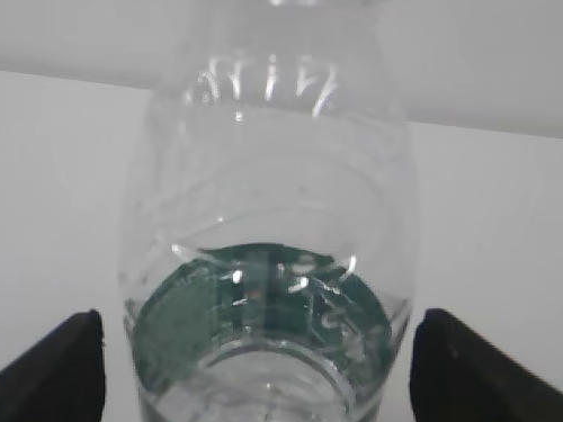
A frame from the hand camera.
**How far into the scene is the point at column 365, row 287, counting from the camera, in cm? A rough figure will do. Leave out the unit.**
25

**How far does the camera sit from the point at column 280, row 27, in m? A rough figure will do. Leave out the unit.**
0.40

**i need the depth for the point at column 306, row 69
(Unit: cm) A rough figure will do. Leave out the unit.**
41

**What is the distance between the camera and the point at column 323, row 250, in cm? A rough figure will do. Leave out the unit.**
27

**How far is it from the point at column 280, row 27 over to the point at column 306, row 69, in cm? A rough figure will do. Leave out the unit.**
4

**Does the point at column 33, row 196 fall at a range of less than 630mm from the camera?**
yep

